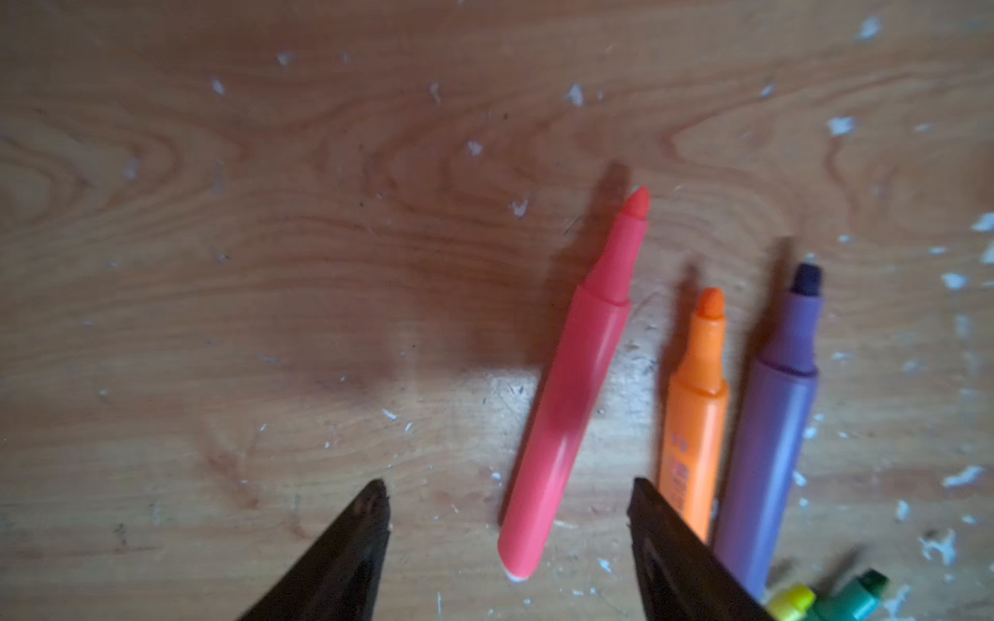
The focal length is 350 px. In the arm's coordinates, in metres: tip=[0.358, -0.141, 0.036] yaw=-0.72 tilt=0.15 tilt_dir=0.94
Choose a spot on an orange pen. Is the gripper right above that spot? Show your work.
Orange pen: at (699, 386)
Where the gripper would land: (504, 441)
Gap right in the image ≈ 0.053 m
Gap up in the image ≈ 0.027 m
Image right, in the arm's axes = (cos(yaw), sin(yaw)) = (cos(-0.72), sin(-0.72)) = (0.752, -0.659)
Image up, in the arm's axes = (-sin(yaw), cos(yaw)) = (0.659, 0.752)
Move = gap right × image right + gap up × image up = 0.053 × (0.752, -0.659) + 0.027 × (0.659, 0.752) = (0.058, -0.015) m
Goal = tip + move = (0.358, -0.141) + (0.058, -0.015) = (0.416, -0.156) m
Distance to move = √(0.058² + (-0.015)²) = 0.060 m
Lined up (within 0.02 m)? 0.060 ≥ 0.02, so no
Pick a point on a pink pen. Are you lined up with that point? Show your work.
Pink pen: at (602, 305)
Where the gripper would land: (504, 441)
Gap right in the image ≈ 0.024 m
Gap up in the image ≈ 0.049 m
Image right, in the arm's axes = (cos(yaw), sin(yaw)) = (cos(-0.72), sin(-0.72)) = (0.752, -0.659)
Image up, in the arm's axes = (-sin(yaw), cos(yaw)) = (0.659, 0.752)
Move = gap right × image right + gap up × image up = 0.024 × (0.752, -0.659) + 0.049 × (0.659, 0.752) = (0.050, 0.021) m
Goal = tip + move = (0.358, -0.141) + (0.050, 0.021) = (0.408, -0.120) m
Distance to move = √(0.050² + 0.021²) = 0.054 m
Lined up (within 0.02 m)? 0.054 ≥ 0.02, so no
